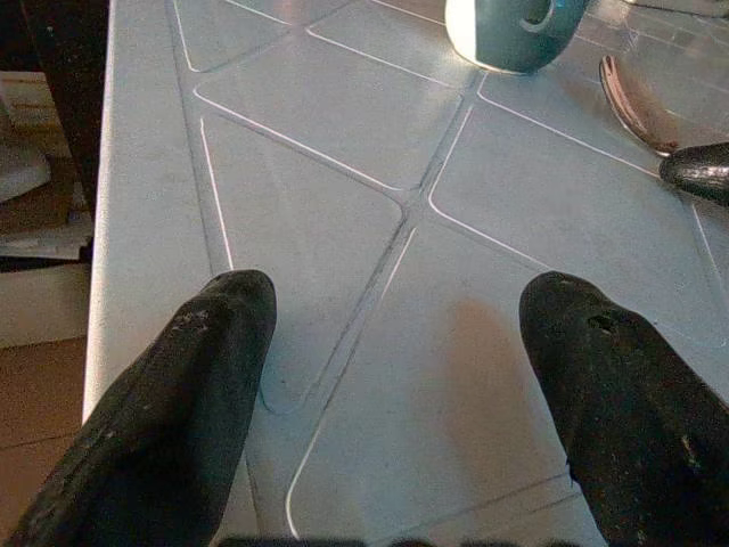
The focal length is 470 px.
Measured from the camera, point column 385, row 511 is 9.1 cm away.
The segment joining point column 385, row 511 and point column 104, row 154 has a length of 13.0 cm.
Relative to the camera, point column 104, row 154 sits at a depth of 14.3 cm.
